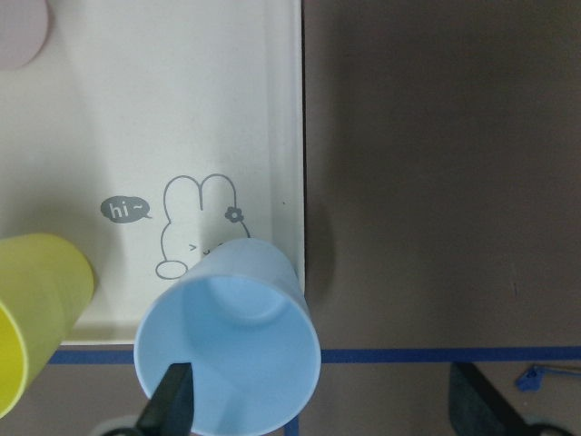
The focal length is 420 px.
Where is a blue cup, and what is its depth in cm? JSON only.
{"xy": [231, 350], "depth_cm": 23.3}
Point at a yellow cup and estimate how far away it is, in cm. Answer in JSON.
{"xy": [37, 310], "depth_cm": 18.6}
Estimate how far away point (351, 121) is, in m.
0.231
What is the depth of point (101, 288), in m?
0.256
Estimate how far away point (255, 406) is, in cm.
19.7
